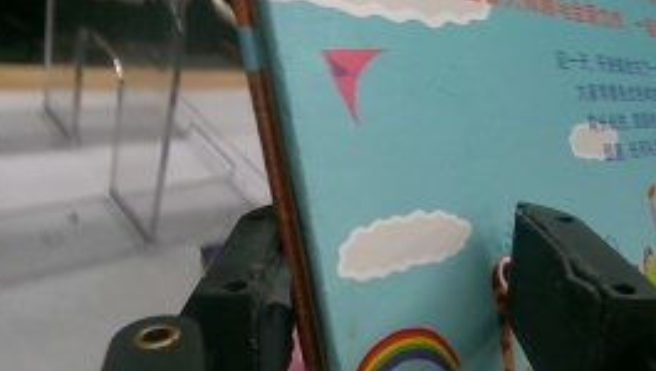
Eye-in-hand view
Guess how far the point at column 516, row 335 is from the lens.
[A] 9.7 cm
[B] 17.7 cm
[A] 9.7 cm
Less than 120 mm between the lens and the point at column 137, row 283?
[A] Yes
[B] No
[B] No
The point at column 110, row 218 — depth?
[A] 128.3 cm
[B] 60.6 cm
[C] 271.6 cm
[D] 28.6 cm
[D] 28.6 cm
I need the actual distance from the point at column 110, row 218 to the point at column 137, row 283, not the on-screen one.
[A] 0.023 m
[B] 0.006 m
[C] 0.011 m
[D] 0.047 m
[D] 0.047 m
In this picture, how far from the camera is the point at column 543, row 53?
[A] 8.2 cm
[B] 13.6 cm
[B] 13.6 cm
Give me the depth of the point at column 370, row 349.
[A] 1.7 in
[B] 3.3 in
[B] 3.3 in
